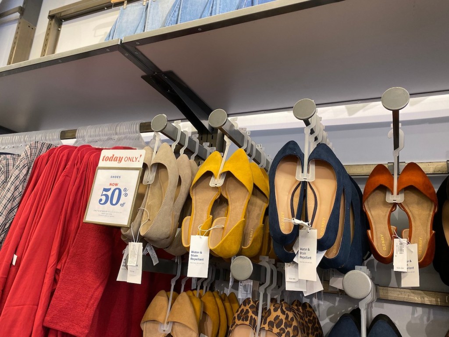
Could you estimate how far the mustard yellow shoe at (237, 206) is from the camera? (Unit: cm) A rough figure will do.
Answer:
107 cm
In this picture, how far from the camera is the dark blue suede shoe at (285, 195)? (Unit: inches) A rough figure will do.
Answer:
41 in
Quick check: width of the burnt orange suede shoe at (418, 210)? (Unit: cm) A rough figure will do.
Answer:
7 cm
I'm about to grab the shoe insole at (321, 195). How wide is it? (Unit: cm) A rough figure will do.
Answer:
6 cm
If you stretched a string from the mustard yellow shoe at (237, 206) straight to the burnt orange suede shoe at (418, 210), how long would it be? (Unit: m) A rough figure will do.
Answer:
0.40 m
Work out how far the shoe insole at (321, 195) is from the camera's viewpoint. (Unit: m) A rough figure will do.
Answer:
1.01 m
